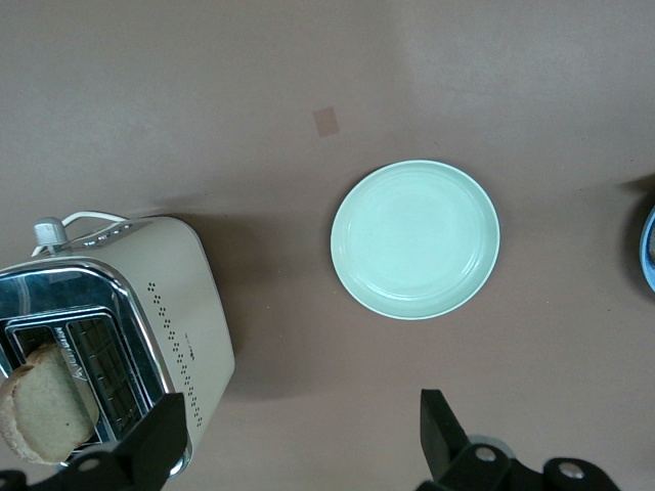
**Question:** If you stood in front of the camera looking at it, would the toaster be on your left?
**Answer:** no

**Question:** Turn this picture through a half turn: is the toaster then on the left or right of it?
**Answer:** right

